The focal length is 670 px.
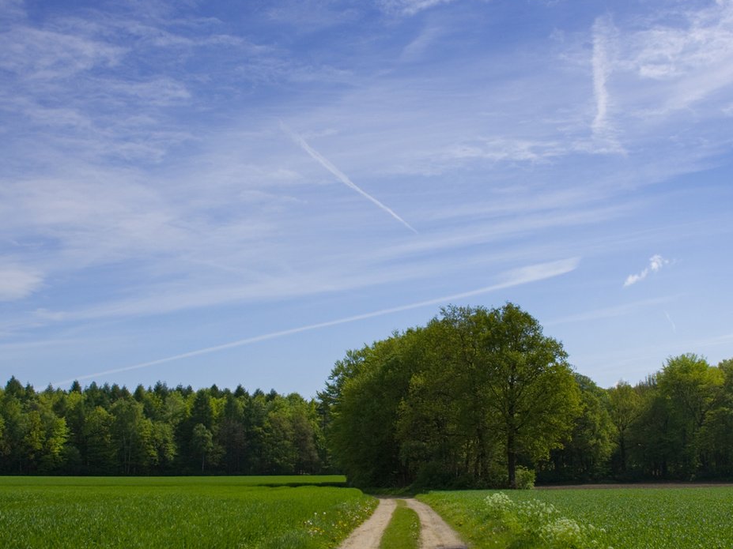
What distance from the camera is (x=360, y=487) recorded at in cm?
7785

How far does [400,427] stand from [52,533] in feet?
167

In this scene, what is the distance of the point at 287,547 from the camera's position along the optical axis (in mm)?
18364

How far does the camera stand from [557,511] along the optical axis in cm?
2385

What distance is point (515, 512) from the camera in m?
25.1

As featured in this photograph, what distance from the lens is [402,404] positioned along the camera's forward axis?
6676cm

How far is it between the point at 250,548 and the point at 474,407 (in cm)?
4433

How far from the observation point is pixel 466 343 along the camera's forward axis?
61.8 meters

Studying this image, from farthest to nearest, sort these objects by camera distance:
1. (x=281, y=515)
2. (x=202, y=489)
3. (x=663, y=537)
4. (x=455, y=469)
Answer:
1. (x=455, y=469)
2. (x=202, y=489)
3. (x=281, y=515)
4. (x=663, y=537)

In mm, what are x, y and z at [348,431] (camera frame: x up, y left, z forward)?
(-18417, 1938, 76820)

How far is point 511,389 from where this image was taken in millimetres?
58515

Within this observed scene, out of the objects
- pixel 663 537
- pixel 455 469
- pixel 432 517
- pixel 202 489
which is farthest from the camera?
pixel 455 469

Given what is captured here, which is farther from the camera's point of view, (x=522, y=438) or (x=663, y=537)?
(x=522, y=438)

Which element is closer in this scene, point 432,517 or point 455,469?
point 432,517

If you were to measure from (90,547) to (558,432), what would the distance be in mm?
49482

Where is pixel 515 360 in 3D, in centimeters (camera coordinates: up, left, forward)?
(-773, -1312, 5756)

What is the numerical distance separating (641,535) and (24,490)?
45153mm

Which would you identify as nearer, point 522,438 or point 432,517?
point 432,517

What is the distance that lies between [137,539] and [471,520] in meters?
16.0

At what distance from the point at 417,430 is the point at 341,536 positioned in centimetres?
4345

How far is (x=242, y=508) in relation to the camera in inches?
1094

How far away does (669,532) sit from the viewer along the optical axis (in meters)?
16.8

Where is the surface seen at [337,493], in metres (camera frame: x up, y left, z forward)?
(-15.43, 1.95, 46.39)
